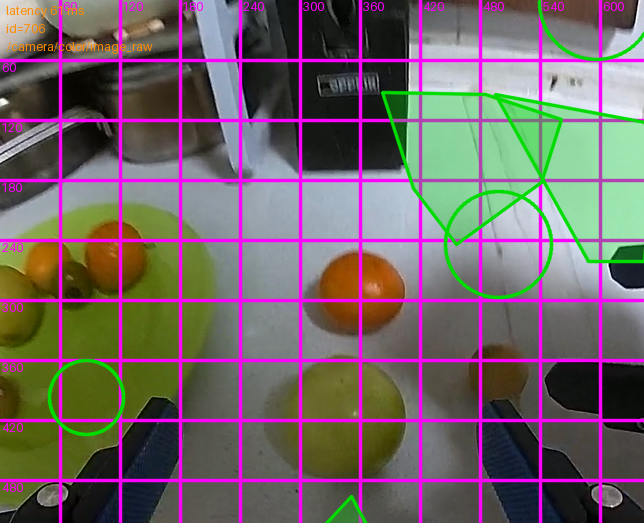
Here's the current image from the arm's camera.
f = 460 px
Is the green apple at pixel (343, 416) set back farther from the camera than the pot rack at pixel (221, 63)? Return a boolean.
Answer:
False
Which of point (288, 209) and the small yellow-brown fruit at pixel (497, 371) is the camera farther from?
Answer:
point (288, 209)
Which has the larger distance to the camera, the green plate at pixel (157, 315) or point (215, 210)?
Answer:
point (215, 210)
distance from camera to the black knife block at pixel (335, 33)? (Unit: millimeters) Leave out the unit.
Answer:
272
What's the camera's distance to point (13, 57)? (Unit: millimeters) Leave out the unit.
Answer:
292
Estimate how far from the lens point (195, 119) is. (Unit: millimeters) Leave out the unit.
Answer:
359
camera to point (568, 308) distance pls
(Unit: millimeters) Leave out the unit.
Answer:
225
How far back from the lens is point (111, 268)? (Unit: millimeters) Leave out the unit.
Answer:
242
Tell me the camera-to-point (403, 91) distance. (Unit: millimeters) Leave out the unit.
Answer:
293
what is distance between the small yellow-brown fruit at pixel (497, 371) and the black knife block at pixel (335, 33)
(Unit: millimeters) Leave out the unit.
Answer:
227
